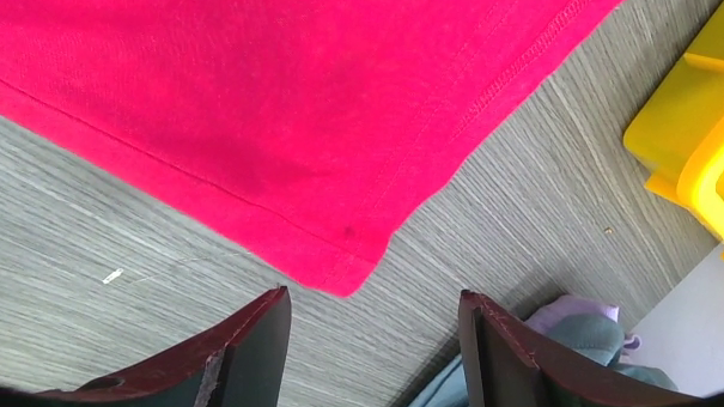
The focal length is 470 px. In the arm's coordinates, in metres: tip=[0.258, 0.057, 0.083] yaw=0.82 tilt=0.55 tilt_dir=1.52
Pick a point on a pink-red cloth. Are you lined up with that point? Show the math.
Pink-red cloth: at (291, 98)
Spot straight below the gripper: (312, 212)
Offset right in the image ≈ -0.005 m
Offset up in the image ≈ 0.048 m
Image right, in the arm's axes = (cos(yaw), sin(yaw)) = (cos(0.82), sin(0.82)) = (0.682, 0.731)
Image up, in the arm's axes = (-sin(yaw), cos(yaw)) = (-0.731, 0.682)
Move = offset right × image right + offset up × image up = -0.005 × (0.682, 0.731) + 0.048 × (-0.731, 0.682) = (-0.038, 0.029) m
Goal = tip + move = (0.258, 0.057) + (-0.038, 0.029) = (0.220, 0.086) m
Distance to move = √((-0.038)² + 0.029²) = 0.048 m
Lined up (within 0.02 m)? 0.048 ≥ 0.02, so no
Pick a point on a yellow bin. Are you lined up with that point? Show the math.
Yellow bin: at (689, 134)
Spot straight below the gripper: (312, 212)
Offset right in the image ≈ 0.183 m
Offset up in the image ≈ 0.023 m
Image right, in the arm's axes = (cos(yaw), sin(yaw)) = (cos(0.82), sin(0.82)) = (0.682, 0.731)
Image up, in the arm's axes = (-sin(yaw), cos(yaw)) = (-0.731, 0.682)
Move = offset right × image right + offset up × image up = 0.183 × (0.682, 0.731) + 0.023 × (-0.731, 0.682) = (0.108, 0.149) m
Goal = tip + move = (0.258, 0.057) + (0.108, 0.149) = (0.366, 0.206) m
Distance to move = √(0.108² + 0.149²) = 0.184 m
Lined up (within 0.02 m)? 0.184 ≥ 0.02, so no
